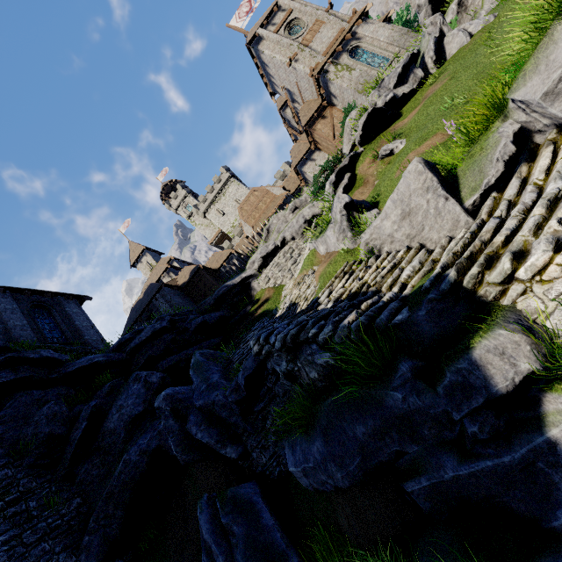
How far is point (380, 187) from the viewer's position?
10.6 metres

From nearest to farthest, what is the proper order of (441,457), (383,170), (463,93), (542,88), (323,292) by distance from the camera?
(441,457) < (542,88) < (323,292) < (463,93) < (383,170)

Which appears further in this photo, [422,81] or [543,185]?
[422,81]

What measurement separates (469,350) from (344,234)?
22.3 feet

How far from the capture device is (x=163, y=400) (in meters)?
9.80

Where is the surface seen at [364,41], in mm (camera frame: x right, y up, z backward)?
(7055, 20131, -23641)

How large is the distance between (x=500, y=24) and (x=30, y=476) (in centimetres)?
2500

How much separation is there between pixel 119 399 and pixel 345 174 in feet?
48.3

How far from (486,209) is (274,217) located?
58.9ft

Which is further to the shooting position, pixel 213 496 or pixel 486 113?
pixel 213 496

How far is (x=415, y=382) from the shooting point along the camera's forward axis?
3309 millimetres

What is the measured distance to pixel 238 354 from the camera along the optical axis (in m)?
10.1

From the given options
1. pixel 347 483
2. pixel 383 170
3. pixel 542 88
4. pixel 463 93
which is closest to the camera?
pixel 347 483

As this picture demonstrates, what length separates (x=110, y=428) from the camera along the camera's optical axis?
12242 millimetres

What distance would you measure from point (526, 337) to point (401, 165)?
28.6ft

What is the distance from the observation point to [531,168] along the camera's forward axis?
16.1 ft

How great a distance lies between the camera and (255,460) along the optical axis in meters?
8.23

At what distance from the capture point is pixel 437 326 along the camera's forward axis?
3693mm

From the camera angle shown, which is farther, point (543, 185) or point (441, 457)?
point (543, 185)

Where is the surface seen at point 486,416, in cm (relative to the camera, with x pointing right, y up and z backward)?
(228, -150, -311)

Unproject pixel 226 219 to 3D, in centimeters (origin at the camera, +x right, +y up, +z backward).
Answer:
(-1098, 1259, -5716)

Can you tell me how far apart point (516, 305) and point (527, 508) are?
2.13 m

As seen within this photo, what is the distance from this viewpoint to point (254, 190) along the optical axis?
3228 cm
